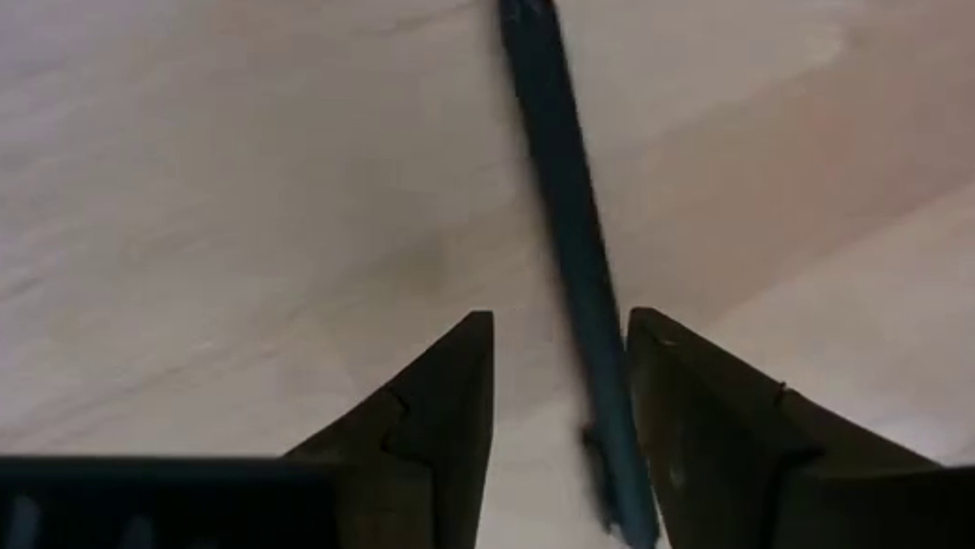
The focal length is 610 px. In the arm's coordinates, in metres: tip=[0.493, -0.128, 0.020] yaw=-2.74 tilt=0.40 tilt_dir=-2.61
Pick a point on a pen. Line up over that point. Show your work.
Pen: pixel (565, 225)
Spot straight below the gripper: (506, 298)
Gap right in the picture ≈ 0.010 m
Gap up in the picture ≈ 0.016 m
Picture right, in the arm's axes = (cos(yaw), sin(yaw)) = (cos(-2.74), sin(-2.74)) = (-0.920, -0.391)
Picture up, in the arm's axes = (-sin(yaw), cos(yaw)) = (0.391, -0.920)
Move = gap right × picture right + gap up × picture up = 0.010 × (-0.920, -0.391) + 0.016 × (0.391, -0.920) = (-0.003, -0.019) m
New position = tip + move = (0.493, -0.128) + (-0.003, -0.019) = (0.490, -0.147) m
Distance to move = √((-0.003)² + (-0.019)²) = 0.019 m
Lined up before moving (within 0.02 m)? 0.019 < 0.02, so yes
